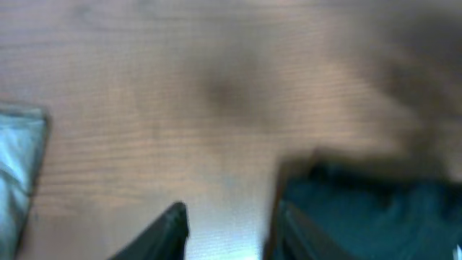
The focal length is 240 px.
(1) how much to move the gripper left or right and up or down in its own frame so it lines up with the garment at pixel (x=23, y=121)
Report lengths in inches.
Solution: The gripper should go 9.2 in to the left and 1.3 in down.
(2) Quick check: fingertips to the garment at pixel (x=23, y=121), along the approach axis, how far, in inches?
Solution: It's 6.5 in.
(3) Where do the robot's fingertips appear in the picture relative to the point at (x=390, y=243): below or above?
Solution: The robot's fingertips appear above the point at (x=390, y=243) in the picture.
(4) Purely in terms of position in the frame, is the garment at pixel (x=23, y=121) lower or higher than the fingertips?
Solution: The garment at pixel (x=23, y=121) is higher in the frame.
